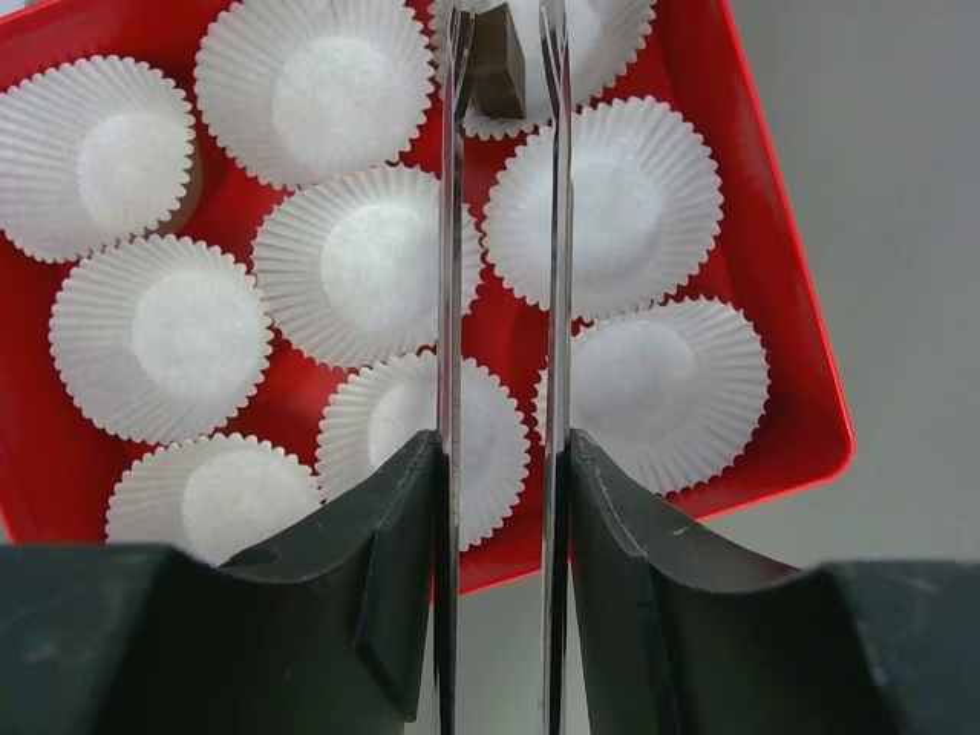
**Question:** Suppose the robot wants the paper cup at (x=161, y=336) dead centre in its view. Should it rotate the camera left or right?
**Answer:** left

**Question:** Relative to the gripper, which way, left or right in the camera view, is the paper cup's sideways misalignment?
**Answer:** left

